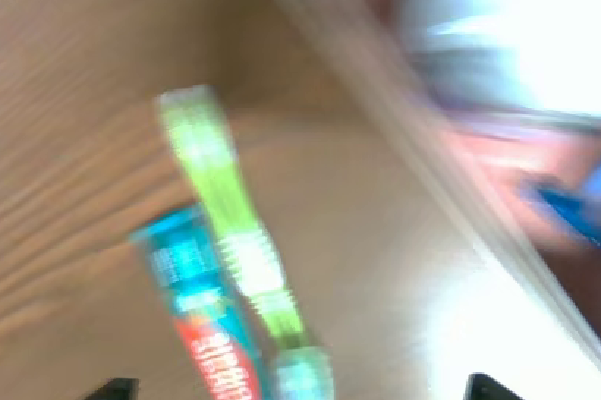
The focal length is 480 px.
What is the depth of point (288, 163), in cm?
25.6
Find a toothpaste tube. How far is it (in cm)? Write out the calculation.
Position in the image: (173, 238)
Opposite edges: (189, 352), (245, 324)
Size in the image = sqrt((245 - 189)^2 + (352 - 324)^2) = 63 px
Actual size: about 3.6 cm
Distance from the camera = focal length * actual size / size in the image = 480 * 3.6 / 63 = 27.4 cm
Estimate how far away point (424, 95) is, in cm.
23.7
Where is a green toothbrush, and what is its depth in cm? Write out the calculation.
Position in the image: (189, 109)
Opposite edges: (223, 263), (271, 242)
Size in the image = sqrt((271 - 223)^2 + (263 - 242)^2) = 52 px
Actual size: about 3.0 cm
Distance from the camera = focal length * actual size / size in the image = 480 * 3.0 / 52 = 27.7 cm
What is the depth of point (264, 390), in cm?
25.9
